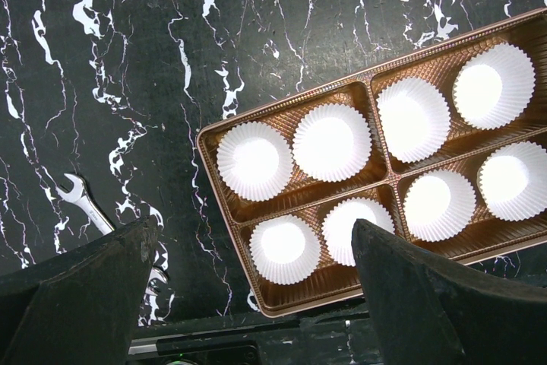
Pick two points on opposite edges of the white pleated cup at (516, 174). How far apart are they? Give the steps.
Real size ≈ 7.6 cm
Opposite edges: (503, 146), (535, 215)
Apparent size = √((535 − 503)² + (215 − 146)²) = 76 px
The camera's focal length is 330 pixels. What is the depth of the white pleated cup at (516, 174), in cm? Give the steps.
Depth = focal length × real size ÷ apparent size = 330 × 7.6 ÷ 76 = 33.0 cm
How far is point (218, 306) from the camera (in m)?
0.396
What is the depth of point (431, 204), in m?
0.322
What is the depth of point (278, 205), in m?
0.329
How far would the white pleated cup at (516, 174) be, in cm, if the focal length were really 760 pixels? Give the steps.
Depth = focal length × real size ÷ apparent size = 760 × 7.6 ÷ 76 = 76.0 cm
